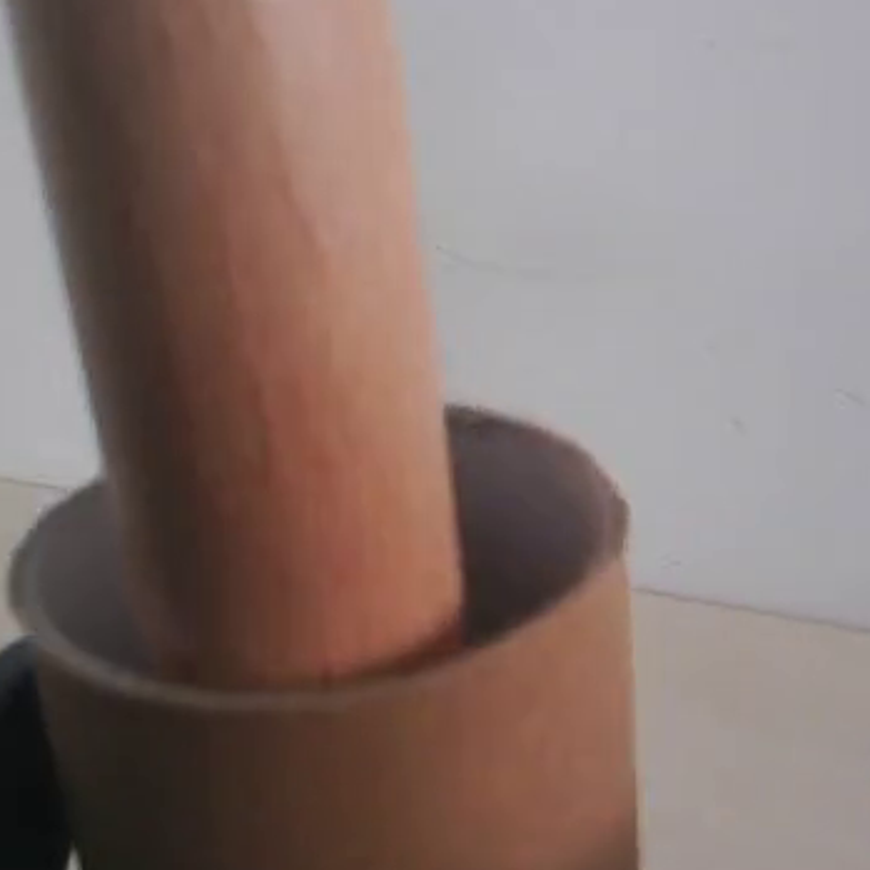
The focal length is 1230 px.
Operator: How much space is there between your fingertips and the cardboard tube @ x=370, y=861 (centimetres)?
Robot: 3.6 centimeters
